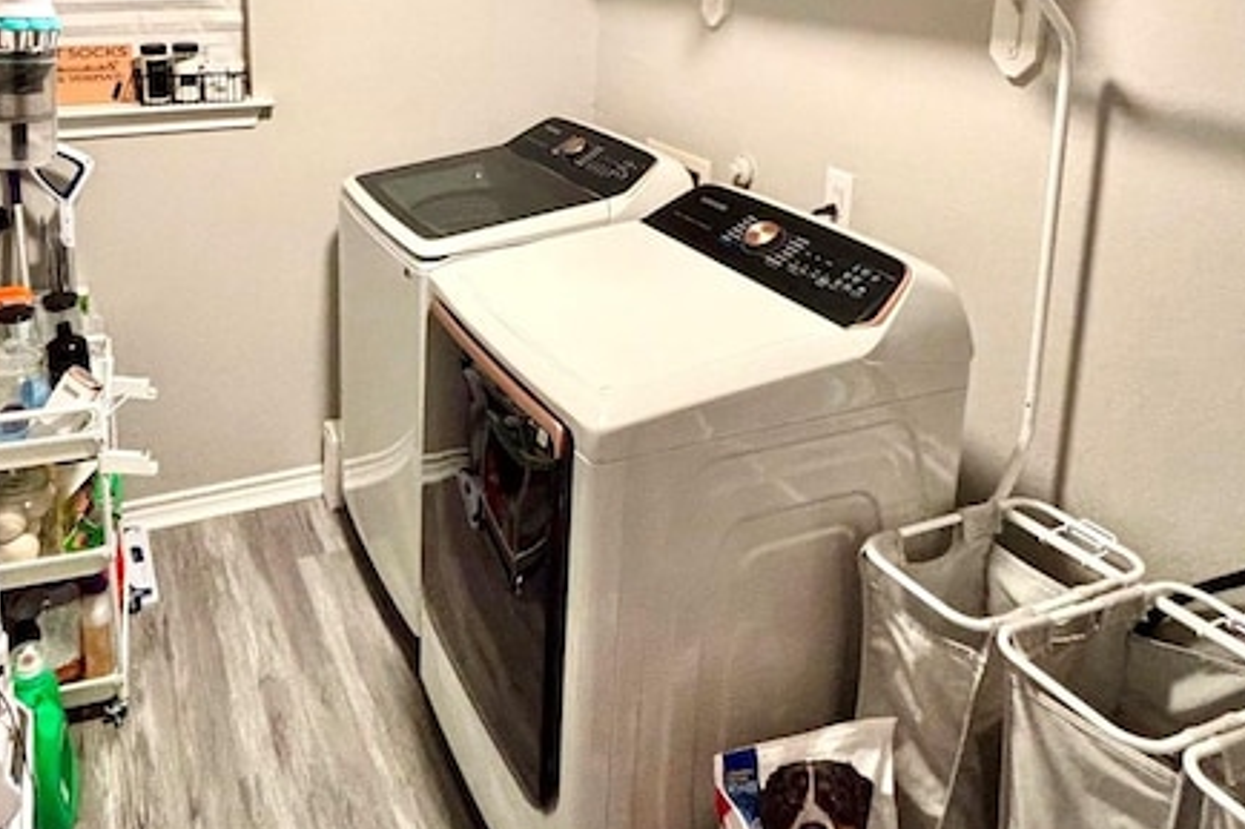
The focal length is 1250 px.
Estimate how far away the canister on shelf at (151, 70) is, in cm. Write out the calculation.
Edge pixels: (153, 43), (154, 104)
Real size ≈ 13.6 cm
Size in pixels = √((154 - 153)² + (104 - 43)²) = 61 px
Depth = focal length · real size / size in pixels = 1250 · 13.6 / 61 = 278.7 cm
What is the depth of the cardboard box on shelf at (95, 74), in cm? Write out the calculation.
Edge pixels: (56, 74), (133, 74)
Real size ≈ 16.9 cm
Size in pixels = 133 - 56 = 77 px
Depth = focal length · real size / size in pixels = 1250 · 16.9 / 77 = 274.4 cm
